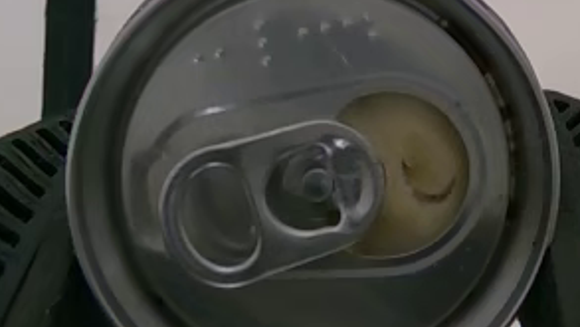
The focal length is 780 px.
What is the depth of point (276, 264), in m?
0.084
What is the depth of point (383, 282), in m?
0.089
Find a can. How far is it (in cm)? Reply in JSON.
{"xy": [307, 36], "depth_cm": 8.9}
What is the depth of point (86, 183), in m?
0.086
